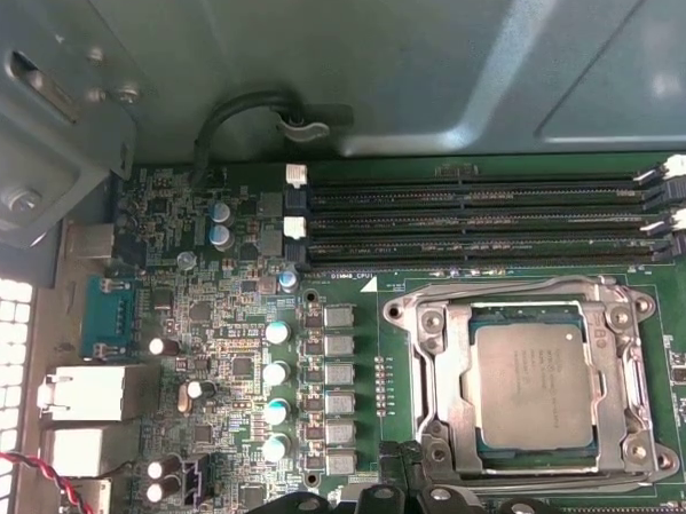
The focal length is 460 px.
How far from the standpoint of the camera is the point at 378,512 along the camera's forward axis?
0.301 feet

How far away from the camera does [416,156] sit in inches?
7.47

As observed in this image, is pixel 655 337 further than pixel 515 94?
Yes

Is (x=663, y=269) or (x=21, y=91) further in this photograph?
(x=663, y=269)

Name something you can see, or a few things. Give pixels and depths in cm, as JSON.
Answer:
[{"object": "dark green motherboard", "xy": [352, 330], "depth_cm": 17.2}, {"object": "dull metal cpu cover", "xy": [531, 376], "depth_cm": 16.0}]

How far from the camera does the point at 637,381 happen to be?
6.32 inches

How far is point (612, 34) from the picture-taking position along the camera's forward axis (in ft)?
0.398

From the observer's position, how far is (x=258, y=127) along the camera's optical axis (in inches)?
6.62

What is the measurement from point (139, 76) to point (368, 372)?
4.88 inches

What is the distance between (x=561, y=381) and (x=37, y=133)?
17.6cm

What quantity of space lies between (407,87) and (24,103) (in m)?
0.107

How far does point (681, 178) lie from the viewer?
0.165 metres

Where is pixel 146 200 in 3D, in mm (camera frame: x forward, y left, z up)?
(187, 81, 23)

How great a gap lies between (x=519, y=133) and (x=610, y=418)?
4.27 inches

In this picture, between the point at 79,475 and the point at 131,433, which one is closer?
the point at 79,475

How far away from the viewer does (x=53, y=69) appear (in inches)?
4.38

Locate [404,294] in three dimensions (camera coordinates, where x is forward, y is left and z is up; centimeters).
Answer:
(17.5, -2.4, -1.5)

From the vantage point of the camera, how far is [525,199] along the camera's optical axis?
7.10 inches
